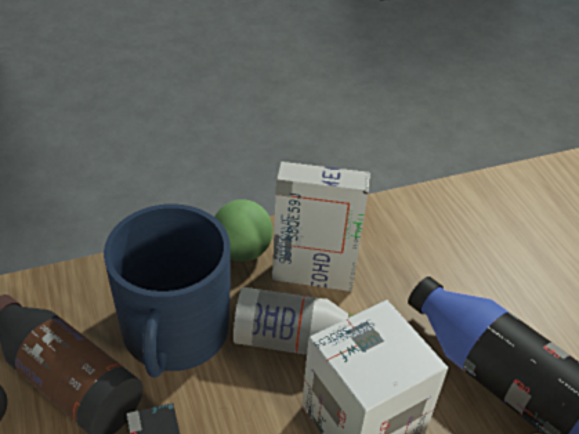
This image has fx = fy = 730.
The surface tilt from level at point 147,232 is 89°.
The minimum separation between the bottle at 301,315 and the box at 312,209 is 3.8 centimeters.
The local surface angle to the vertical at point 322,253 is 0°.
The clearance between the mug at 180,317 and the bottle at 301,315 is 0.8 centimeters.
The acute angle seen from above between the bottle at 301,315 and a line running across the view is 8°.
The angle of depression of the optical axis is 45°.
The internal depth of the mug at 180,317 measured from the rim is 9.1 centimeters.
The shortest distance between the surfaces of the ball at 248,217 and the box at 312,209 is 0.6 centimeters.
